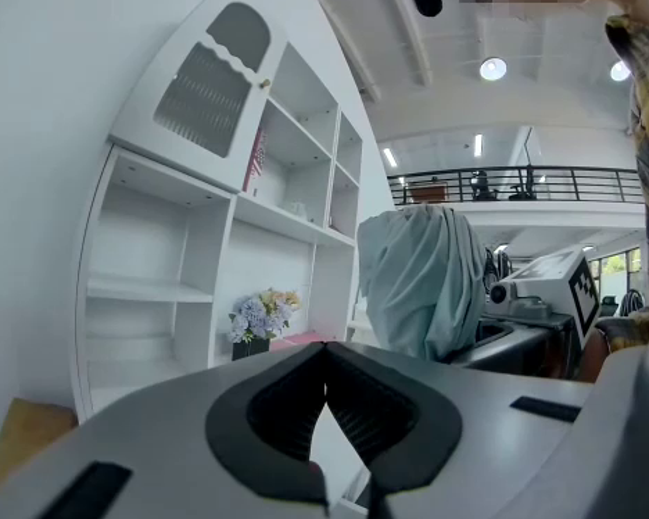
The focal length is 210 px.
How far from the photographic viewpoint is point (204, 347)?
1.435 ft

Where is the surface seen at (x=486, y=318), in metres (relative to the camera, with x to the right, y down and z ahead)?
(0.156, 0.060, 0.172)

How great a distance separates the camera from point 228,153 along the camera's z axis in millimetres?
410

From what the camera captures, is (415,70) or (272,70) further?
(415,70)

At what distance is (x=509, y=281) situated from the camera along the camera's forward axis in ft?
0.537

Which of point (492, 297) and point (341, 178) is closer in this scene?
point (492, 297)

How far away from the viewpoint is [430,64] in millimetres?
3395

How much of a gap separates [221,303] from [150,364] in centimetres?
30.6

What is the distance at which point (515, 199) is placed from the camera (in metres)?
3.301

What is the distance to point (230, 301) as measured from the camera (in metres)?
0.734

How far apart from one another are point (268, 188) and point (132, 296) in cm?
66.0

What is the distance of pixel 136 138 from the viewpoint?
9.74 inches

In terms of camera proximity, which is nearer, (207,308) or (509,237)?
(207,308)

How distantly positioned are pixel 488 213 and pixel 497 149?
2.910m

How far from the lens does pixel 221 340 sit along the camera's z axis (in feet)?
2.261

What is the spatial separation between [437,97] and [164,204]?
19.922ft

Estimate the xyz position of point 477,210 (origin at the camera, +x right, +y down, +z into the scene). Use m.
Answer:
(2.962, -0.901, 3.448)
